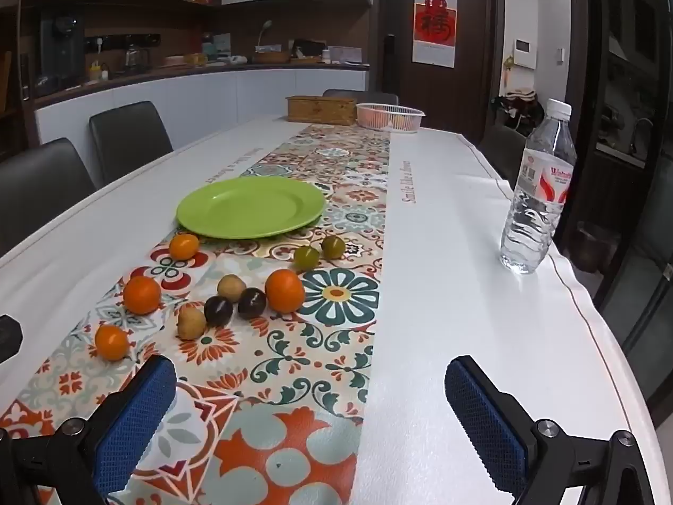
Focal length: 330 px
**Question:** I'd like to know the width of the orange at column 284, row 290. Report lengths in millimeters.
**Answer:** 34 millimeters, roughly.

**Question:** Which has more distance from the camera: the green plate or the wicker box?
**Answer:** That's the wicker box.

